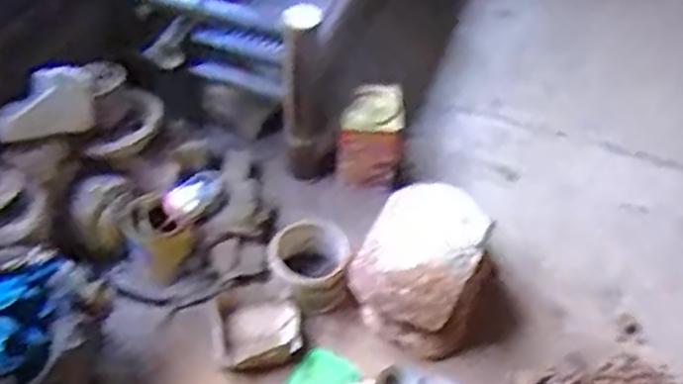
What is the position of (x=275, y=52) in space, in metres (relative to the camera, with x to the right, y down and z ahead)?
(-0.175, -0.369, 1.940)

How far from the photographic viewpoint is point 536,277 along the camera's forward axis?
1838 millimetres

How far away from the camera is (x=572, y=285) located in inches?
72.33

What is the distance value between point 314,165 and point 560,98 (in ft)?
2.602

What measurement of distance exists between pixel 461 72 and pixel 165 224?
982 mm

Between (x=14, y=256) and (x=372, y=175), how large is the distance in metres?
0.913

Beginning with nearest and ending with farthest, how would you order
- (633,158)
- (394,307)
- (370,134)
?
(394,307) < (370,134) < (633,158)

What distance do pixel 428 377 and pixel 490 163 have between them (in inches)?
26.63

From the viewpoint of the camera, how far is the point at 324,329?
65.88 inches

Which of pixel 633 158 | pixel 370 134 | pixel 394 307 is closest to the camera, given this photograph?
pixel 394 307

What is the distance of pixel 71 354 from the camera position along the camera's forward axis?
1.414 meters

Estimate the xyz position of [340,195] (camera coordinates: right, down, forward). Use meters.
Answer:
(-0.004, 0.010, 2.004)

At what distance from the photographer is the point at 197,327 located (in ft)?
5.446

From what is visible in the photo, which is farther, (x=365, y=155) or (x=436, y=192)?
(x=365, y=155)

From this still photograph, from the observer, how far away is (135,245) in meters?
1.707

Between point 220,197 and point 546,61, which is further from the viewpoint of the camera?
point 546,61

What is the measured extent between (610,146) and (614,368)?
0.756 m

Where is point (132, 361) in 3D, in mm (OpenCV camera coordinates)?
(-458, 371, 1598)

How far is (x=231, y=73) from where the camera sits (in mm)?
1956

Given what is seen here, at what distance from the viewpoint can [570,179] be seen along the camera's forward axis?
2.066m

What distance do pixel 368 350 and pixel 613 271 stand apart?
69.4 cm

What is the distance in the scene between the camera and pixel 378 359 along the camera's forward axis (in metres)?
1.639

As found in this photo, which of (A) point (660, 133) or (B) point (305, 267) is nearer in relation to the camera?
(B) point (305, 267)
